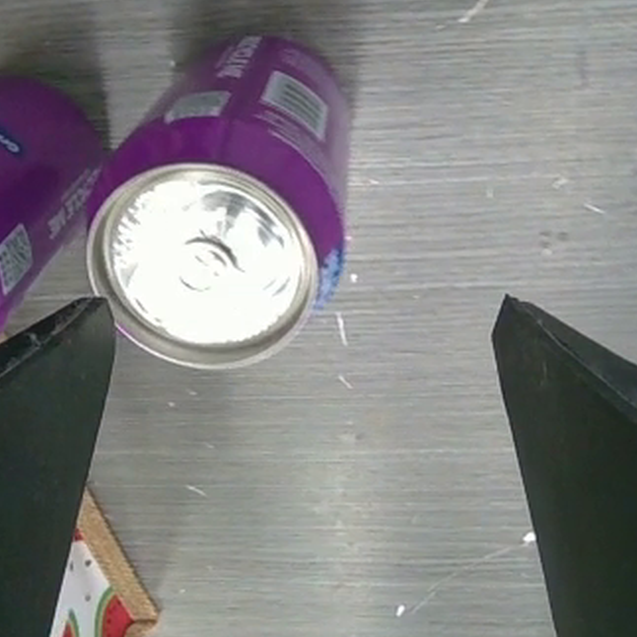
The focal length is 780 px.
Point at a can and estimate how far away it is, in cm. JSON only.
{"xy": [215, 237], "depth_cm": 17.8}
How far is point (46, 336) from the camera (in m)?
0.121
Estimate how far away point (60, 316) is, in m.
0.132
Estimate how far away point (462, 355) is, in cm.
32.2
